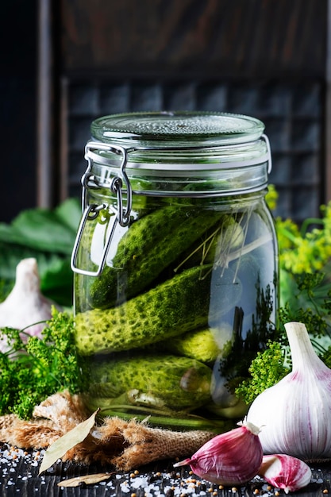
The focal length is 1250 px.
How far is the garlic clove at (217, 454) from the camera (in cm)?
58.7
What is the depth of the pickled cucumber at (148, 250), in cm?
62.7
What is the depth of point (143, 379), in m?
0.630
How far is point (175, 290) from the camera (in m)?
0.631
